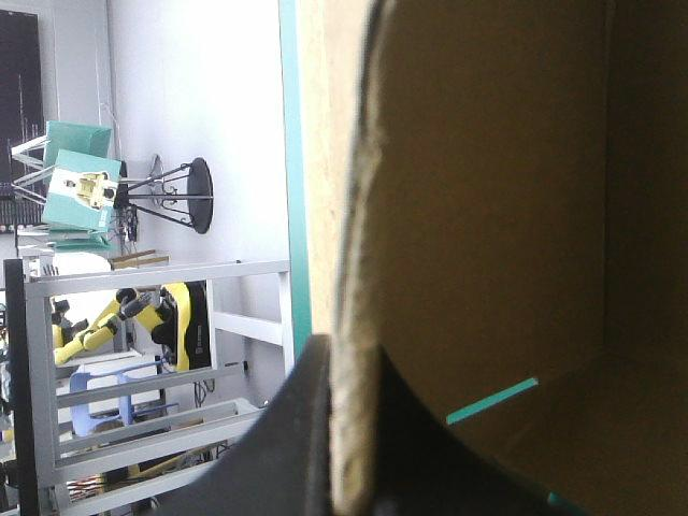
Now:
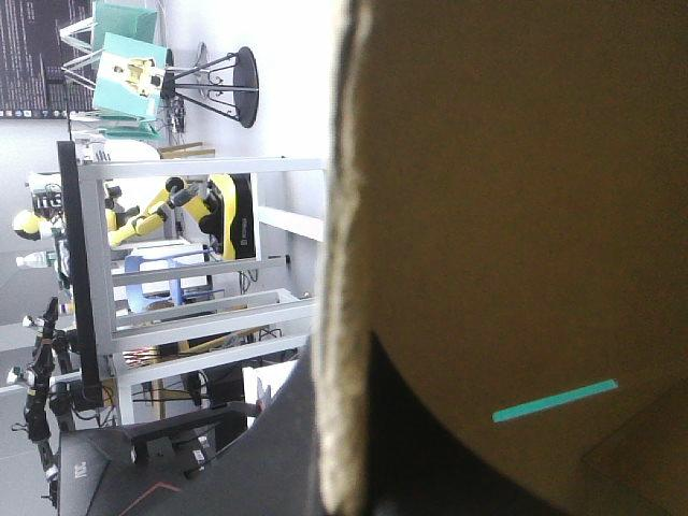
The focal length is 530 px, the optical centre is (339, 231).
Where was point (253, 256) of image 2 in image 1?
[208, 365]
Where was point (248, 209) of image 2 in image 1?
[203, 315]
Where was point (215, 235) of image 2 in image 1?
[168, 345]
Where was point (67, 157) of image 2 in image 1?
[13, 275]
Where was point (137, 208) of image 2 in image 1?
[85, 321]
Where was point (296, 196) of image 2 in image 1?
[252, 300]
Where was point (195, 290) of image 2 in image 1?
[146, 406]
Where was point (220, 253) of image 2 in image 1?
[174, 363]
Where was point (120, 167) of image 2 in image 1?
[69, 280]
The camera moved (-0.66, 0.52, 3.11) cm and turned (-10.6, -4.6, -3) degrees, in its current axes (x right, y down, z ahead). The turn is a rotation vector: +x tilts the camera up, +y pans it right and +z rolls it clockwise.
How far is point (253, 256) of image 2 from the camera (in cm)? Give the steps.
Same point in image 1: (208, 365)
Lens distortion: small
With the camera's turn undone = (208, 365) rotated by (10.6, 4.6, 3) degrees = (251, 257)
Shift in x = 251 - 253 = -2 px, too small to triangulate
Depth ~ 375.6 cm
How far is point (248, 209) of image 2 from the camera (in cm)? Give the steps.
Same point in image 1: (203, 315)
Lens distortion: small
With the camera's turn undone = (203, 315) rotated by (10.6, 4.6, 3) degrees = (247, 210)
Shift in x = 247 - 248 = -1 px, too small to triangulate
Depth ~ 370.9 cm
